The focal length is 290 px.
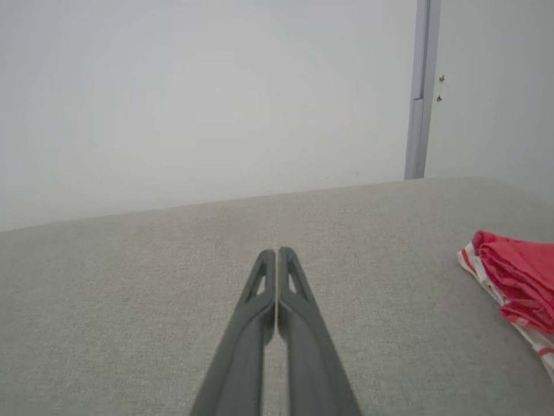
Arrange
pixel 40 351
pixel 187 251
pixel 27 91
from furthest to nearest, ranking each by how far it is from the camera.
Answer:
pixel 27 91
pixel 187 251
pixel 40 351

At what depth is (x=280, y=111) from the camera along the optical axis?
0.584 meters

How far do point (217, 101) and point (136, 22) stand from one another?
0.189 m

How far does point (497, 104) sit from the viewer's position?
591mm

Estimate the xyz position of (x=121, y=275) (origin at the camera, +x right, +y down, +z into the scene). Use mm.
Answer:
(-174, 76, 317)

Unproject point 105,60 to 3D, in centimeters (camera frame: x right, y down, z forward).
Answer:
(-31.6, -27.3, 51.6)

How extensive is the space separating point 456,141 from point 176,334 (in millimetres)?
666

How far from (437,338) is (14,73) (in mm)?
765

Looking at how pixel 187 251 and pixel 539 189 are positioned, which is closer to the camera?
pixel 187 251

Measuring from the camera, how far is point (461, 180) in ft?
1.448

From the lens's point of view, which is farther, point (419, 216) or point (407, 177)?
point (407, 177)

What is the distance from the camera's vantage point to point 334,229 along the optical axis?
13.57 inches

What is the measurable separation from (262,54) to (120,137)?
0.333 m

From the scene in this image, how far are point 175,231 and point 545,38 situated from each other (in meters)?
0.753

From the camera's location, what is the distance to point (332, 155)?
0.627 meters

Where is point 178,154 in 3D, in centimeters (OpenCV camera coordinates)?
(-21.1, -11.5, 61.4)

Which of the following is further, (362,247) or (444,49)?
(444,49)

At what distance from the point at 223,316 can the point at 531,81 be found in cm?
73.0

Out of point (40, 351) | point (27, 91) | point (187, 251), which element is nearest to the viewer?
point (40, 351)

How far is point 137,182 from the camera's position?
2.092 ft

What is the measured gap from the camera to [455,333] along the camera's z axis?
213mm

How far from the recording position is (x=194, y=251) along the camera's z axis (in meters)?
0.338

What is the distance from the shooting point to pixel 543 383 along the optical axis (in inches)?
6.90
